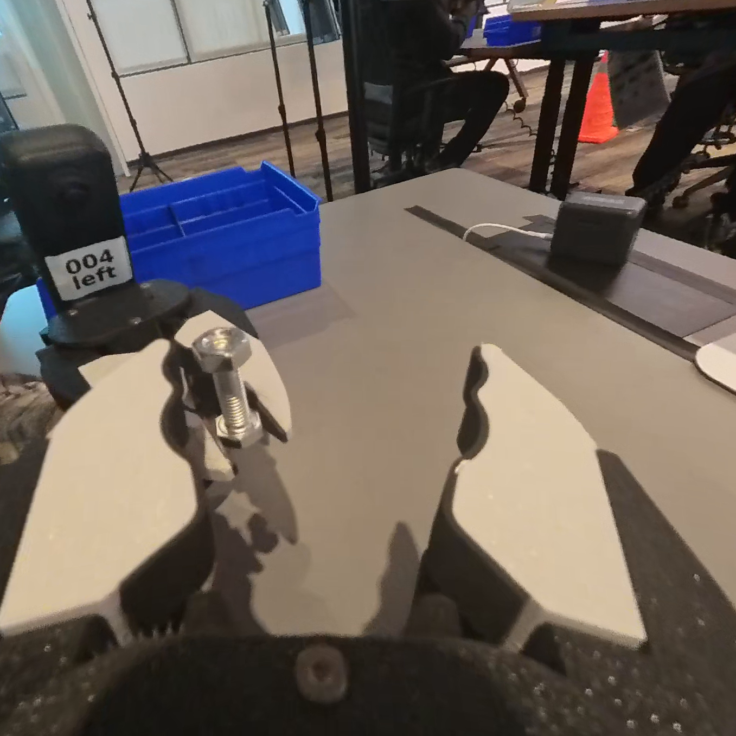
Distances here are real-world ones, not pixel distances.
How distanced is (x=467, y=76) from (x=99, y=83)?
3334mm

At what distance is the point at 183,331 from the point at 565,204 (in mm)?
445

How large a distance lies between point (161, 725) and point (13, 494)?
0.050 metres

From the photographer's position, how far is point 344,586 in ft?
0.814

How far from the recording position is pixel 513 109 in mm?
4265

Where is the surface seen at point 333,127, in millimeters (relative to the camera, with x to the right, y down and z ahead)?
(-394, -2500, 4563)

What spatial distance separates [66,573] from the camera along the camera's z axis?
0.191 feet

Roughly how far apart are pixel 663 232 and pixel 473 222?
198.7cm

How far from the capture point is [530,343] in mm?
410

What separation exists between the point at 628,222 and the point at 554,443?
467mm

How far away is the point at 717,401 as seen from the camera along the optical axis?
1.128ft

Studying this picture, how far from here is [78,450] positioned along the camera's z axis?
7.8 centimetres

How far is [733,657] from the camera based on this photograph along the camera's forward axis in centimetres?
6.0

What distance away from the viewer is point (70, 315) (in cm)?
21.3

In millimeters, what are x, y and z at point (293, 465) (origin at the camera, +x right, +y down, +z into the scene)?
(-57, 72, 316)

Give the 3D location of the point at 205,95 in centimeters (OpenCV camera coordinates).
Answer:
(-159.8, -263.2, 411.0)

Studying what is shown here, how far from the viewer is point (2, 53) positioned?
3216mm
